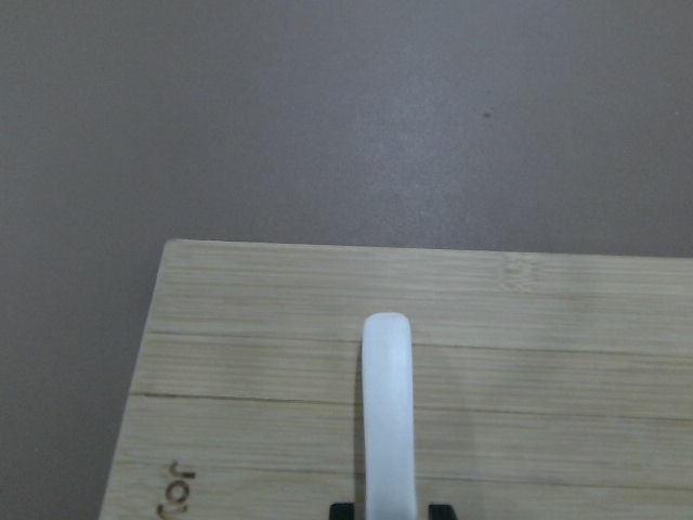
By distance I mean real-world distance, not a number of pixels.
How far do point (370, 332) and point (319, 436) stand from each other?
0.04m

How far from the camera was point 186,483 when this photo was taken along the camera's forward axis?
0.16 metres

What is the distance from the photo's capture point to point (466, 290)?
19.4cm

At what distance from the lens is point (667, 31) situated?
287 mm

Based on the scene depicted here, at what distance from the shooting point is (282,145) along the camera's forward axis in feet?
0.82

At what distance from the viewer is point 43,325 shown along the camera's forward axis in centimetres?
20.5

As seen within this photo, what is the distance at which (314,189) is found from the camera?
237 mm

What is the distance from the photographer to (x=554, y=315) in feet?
0.62

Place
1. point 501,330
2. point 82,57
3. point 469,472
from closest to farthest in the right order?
point 469,472 → point 501,330 → point 82,57

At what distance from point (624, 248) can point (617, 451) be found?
94mm

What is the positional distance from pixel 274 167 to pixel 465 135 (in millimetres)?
96

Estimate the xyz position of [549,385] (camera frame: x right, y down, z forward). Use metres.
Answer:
(0.071, 0.045, 0.177)

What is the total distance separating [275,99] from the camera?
263mm

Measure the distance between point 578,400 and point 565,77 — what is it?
0.18 m

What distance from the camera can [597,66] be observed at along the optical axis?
274mm

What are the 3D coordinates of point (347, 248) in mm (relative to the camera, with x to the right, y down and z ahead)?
(0, -4, 203)

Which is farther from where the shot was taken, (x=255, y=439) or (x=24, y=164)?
(x=24, y=164)

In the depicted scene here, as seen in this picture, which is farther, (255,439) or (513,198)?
(513,198)

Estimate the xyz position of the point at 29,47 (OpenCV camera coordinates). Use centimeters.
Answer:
(-17.9, -11.9, 28.0)

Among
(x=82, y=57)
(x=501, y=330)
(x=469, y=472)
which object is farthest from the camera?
(x=82, y=57)

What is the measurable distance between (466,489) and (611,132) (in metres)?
0.19

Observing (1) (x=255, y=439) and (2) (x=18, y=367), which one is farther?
(2) (x=18, y=367)

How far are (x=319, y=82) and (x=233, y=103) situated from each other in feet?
0.15
